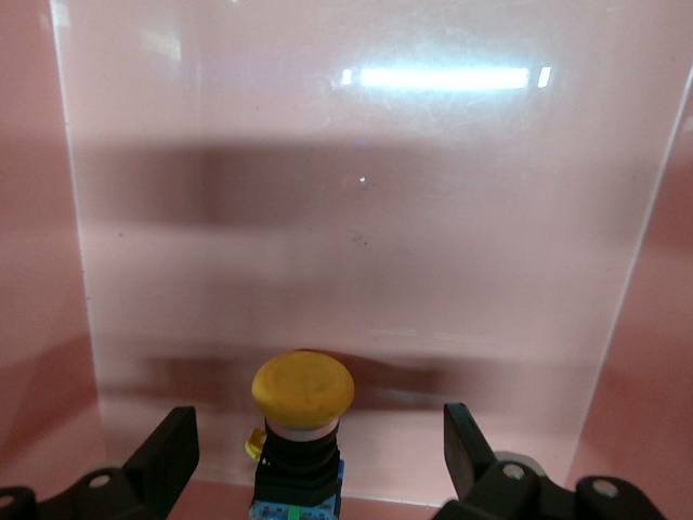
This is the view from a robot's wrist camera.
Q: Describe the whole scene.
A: The view looks into a glossy pink container with sloping sides, and no loose objects are plainly visible inside it. A black gripper finger reaches in from each lower corner, and between them stands a dark ribbed part with a rounded yellow top. A bright light reflects off the pink surface.
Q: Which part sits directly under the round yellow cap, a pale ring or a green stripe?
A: A pale ring sits directly under the round yellow cap.
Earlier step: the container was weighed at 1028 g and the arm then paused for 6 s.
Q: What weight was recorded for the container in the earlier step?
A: The recorded weight was 1028 g.
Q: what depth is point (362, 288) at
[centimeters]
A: 16.9
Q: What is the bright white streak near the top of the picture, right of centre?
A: It is the reflection of a light on the shiny pink surface.
